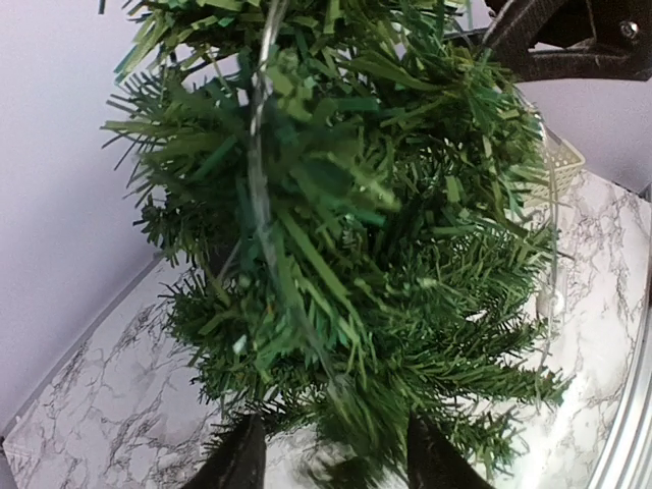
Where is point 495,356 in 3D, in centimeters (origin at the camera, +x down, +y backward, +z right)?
(6.4, -18.6, 9.9)

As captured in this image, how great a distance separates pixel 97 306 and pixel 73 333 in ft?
0.234

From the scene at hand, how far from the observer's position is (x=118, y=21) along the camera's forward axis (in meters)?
0.335

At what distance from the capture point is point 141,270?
56.2 centimetres

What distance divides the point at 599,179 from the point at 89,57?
874 mm

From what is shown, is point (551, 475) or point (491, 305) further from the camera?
point (551, 475)

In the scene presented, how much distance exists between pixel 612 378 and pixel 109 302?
796mm

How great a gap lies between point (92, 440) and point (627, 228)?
0.923 m

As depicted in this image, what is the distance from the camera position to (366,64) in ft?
0.265

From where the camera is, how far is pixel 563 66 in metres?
0.079

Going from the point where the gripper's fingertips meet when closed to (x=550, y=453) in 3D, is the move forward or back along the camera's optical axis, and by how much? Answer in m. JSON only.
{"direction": "forward", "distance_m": 0.196}

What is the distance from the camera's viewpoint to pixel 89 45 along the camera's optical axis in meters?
0.321

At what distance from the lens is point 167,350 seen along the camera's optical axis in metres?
0.444

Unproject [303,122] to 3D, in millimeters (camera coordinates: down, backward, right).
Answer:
(-28, -72, -6)

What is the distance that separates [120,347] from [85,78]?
40.1 centimetres

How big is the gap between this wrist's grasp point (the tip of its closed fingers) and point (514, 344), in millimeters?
147

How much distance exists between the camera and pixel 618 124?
1.597ft

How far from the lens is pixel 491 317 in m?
0.194

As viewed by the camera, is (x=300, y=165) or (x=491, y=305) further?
(x=491, y=305)

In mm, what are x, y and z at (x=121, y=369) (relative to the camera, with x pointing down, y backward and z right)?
(179, -433, -319)

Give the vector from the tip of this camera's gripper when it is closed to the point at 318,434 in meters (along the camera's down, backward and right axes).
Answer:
(0.155, -0.261, -0.017)

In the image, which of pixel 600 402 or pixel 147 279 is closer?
pixel 600 402

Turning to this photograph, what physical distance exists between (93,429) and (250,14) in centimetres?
55.7

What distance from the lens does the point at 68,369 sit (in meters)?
0.441

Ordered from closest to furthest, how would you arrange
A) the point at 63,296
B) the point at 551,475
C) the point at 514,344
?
the point at 514,344 → the point at 551,475 → the point at 63,296

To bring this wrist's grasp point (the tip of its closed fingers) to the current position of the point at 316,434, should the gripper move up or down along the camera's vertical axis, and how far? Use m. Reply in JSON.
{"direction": "down", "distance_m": 0.156}

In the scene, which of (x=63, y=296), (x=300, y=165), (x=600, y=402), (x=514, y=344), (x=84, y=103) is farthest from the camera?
(x=63, y=296)
